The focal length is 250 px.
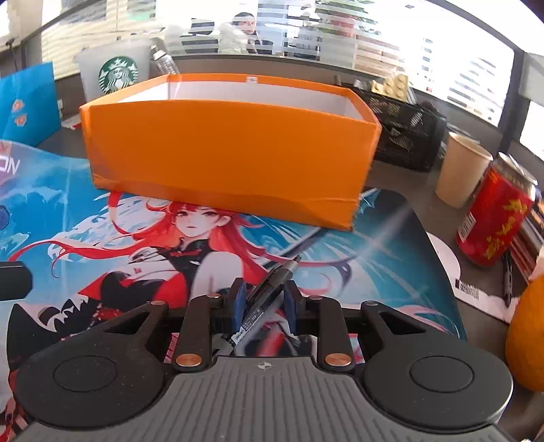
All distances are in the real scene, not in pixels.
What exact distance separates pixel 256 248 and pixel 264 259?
0.013 m

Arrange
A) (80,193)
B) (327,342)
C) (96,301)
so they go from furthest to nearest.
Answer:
(80,193)
(96,301)
(327,342)

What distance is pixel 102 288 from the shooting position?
0.520ft

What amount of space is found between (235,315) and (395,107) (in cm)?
39.1

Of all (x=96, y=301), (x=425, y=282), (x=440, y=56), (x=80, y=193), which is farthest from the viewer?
(x=440, y=56)

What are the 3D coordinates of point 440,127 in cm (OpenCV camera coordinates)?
(29.1, -16.1, 31.6)

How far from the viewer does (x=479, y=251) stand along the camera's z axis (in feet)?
0.622

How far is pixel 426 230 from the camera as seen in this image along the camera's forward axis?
0.241 meters

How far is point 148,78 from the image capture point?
0.376 meters

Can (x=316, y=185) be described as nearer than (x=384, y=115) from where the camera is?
Yes

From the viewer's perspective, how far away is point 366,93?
337 millimetres

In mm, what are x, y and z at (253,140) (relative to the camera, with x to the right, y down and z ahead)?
(-7, -65, 185)

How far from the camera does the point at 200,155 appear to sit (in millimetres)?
201

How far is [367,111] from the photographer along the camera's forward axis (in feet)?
0.669

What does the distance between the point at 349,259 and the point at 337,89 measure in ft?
0.812

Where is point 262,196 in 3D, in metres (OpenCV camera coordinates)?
(0.001, -0.025, 0.217)

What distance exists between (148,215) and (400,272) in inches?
9.21

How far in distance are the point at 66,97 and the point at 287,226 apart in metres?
0.793

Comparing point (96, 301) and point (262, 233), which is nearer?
point (96, 301)

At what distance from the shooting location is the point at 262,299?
14.6 centimetres

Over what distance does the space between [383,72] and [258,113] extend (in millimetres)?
371

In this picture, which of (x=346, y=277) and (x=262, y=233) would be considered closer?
(x=346, y=277)

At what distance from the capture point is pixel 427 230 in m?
0.243
